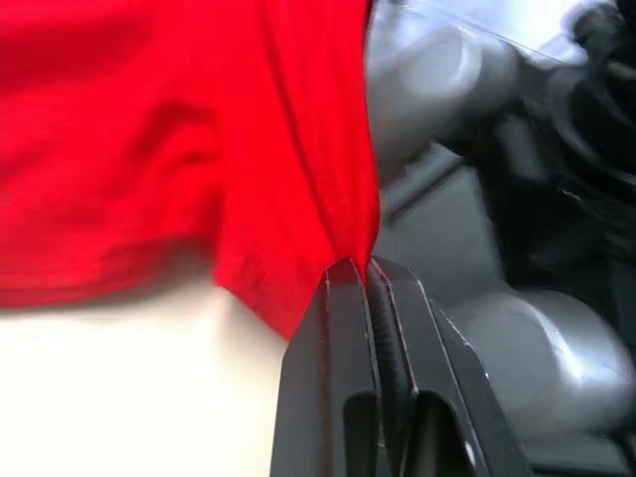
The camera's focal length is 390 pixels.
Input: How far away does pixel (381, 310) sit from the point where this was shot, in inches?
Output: 2.8 in
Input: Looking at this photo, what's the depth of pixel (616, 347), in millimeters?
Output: 233 mm
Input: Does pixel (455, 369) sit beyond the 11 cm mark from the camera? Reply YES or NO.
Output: NO
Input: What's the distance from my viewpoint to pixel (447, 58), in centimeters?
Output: 29.5 cm
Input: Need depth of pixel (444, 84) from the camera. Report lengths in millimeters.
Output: 293 mm
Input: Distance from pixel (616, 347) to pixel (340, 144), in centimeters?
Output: 23.9 cm
